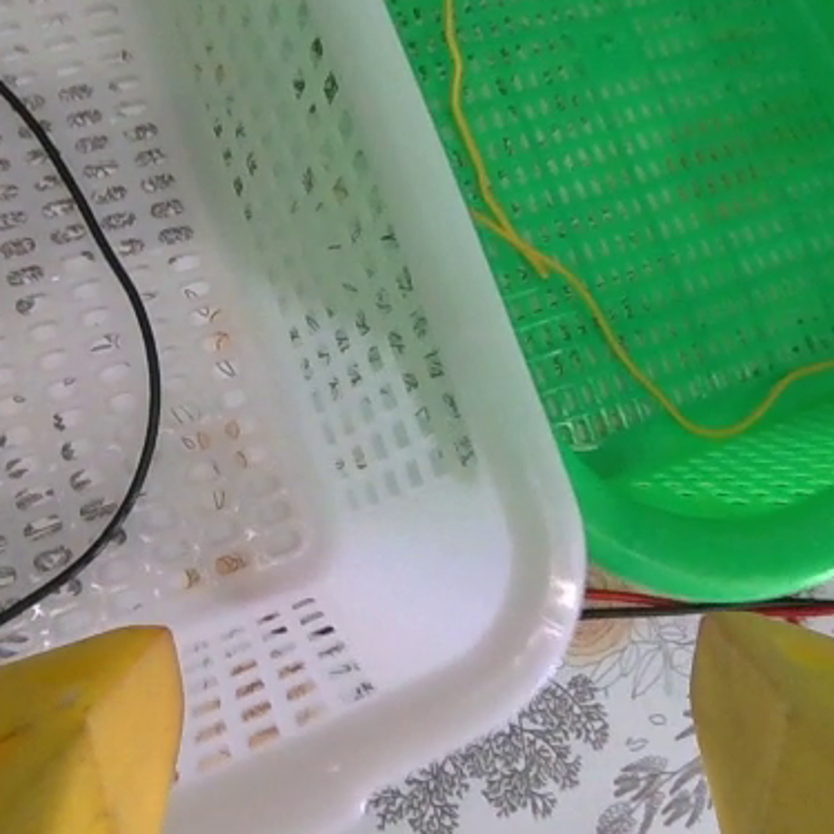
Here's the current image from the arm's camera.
I wonder which is closer to the gripper fingertips, the white basket seen at 352,543 or the green basket seen at 797,161. Format: JSON
Answer:
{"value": "white basket"}
